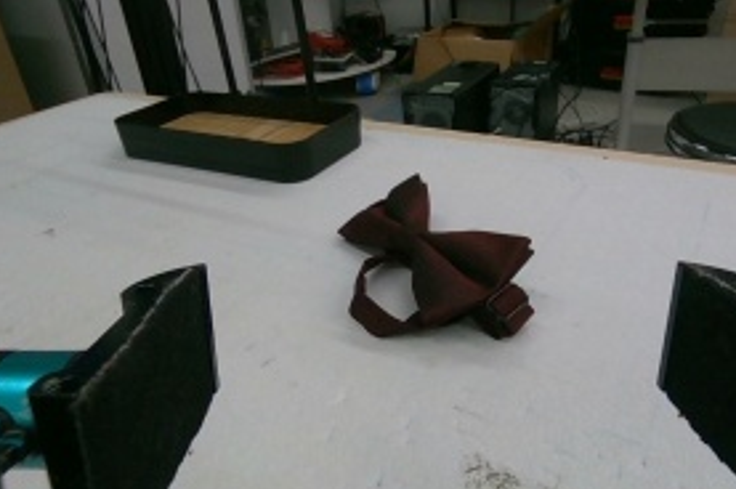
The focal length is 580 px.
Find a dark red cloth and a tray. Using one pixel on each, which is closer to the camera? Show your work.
Dark red cloth: pixel (466, 264), depth: about 25.6 cm
Tray: pixel (261, 152), depth: about 40.8 cm
Compare the depths: 25.6 < 40.8
Answer: dark red cloth
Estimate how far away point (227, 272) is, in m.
0.316
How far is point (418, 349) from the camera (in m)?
0.248
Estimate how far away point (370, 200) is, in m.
0.379
